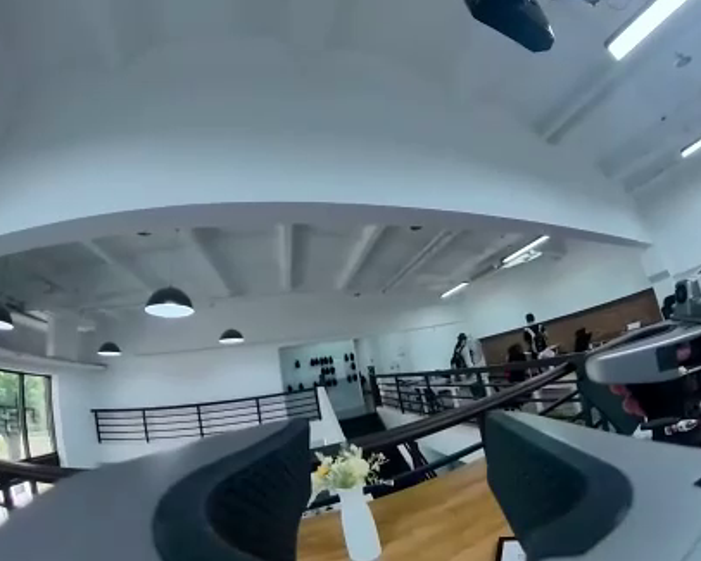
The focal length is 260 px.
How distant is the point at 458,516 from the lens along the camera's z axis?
618 mm

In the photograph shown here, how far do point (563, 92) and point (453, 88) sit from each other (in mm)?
1301

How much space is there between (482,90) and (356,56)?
1303mm

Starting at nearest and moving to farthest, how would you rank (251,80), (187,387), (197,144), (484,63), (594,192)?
(197,144)
(251,80)
(484,63)
(594,192)
(187,387)

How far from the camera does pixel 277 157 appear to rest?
1.397 m

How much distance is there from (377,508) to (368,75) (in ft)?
9.074

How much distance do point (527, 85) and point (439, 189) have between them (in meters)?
1.890

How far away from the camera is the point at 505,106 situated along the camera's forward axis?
2255 millimetres

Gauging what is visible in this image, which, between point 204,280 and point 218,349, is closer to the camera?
point 204,280

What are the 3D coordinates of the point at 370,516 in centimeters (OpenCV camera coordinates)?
(3.4, 66.5, 57.5)

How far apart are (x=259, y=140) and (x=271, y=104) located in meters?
0.355

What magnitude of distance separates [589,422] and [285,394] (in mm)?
6470

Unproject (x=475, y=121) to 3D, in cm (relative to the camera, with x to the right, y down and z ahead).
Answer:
(111.5, -150.3, 204.9)

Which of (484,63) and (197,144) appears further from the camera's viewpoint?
(484,63)

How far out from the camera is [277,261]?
5.131 m

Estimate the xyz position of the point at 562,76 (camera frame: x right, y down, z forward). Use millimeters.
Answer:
(2067, -2161, 1763)

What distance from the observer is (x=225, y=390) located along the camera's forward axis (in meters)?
6.098

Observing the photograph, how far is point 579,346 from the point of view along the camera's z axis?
4042mm

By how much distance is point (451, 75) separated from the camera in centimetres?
200.0

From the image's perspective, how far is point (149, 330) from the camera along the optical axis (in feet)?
18.839

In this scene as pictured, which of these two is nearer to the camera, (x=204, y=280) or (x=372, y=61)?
(x=372, y=61)

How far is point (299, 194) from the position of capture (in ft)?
4.414

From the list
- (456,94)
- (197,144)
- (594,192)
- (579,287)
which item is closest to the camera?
(197,144)
